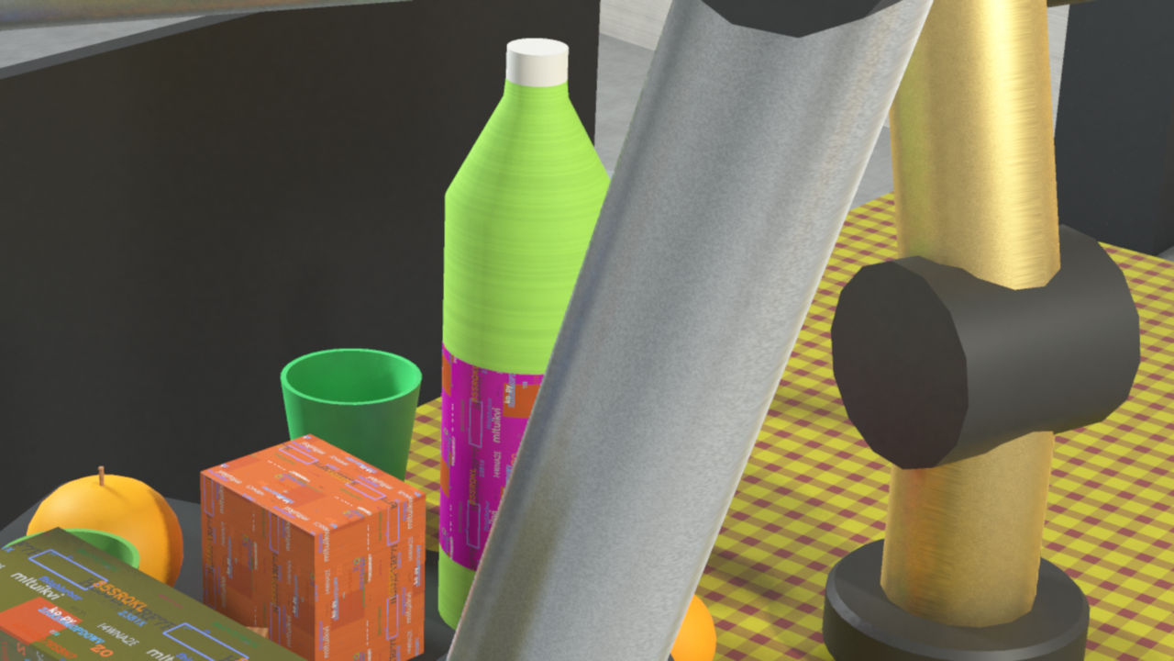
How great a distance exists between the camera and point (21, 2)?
2.886 ft

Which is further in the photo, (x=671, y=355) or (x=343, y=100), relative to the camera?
(x=343, y=100)

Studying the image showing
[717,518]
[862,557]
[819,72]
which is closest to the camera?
[819,72]

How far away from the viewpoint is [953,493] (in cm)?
123.2

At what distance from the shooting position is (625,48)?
496.6cm

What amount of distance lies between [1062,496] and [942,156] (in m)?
0.366

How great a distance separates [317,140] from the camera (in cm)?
190.6

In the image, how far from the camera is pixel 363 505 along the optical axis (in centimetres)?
122.7

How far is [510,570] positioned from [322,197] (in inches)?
44.81

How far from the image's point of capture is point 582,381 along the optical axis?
778 mm

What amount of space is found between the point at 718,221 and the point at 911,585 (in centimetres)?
56.7

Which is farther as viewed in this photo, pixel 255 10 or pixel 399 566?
pixel 399 566

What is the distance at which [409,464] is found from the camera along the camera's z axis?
149.0 cm

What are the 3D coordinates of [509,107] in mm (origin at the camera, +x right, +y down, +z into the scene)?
(-38, -109, 1211)

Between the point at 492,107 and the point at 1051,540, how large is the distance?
0.792 meters

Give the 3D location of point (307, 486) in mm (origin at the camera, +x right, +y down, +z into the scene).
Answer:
(-141, 78, 1244)

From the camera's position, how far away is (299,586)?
121.6cm
